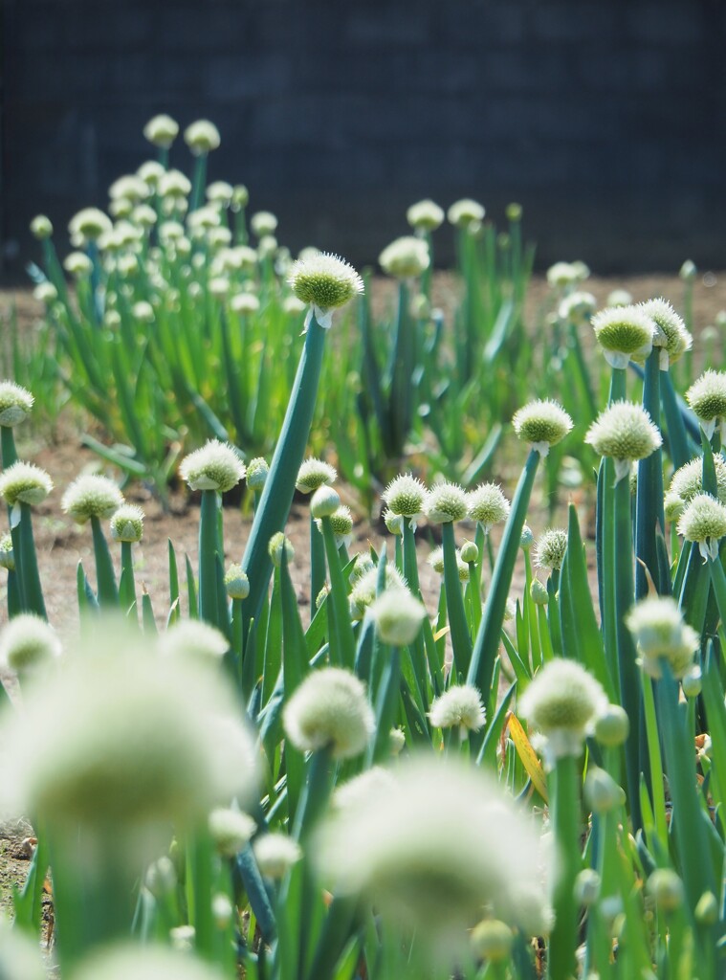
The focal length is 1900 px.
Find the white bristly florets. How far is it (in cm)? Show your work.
Position in the image: (562, 706)
Opposite edges: (551, 767), (567, 659)
Size in pixels = sqrt((567 - 551)**2 + (767 - 659)**2) = 109 px
True size ~ 5.4 cm
Distance = focal length * true size / size in pixels = 1900 * 5.4 / 109 = 94.1 cm
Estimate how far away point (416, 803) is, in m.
0.758
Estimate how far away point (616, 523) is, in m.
1.197
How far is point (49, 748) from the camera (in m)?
0.703
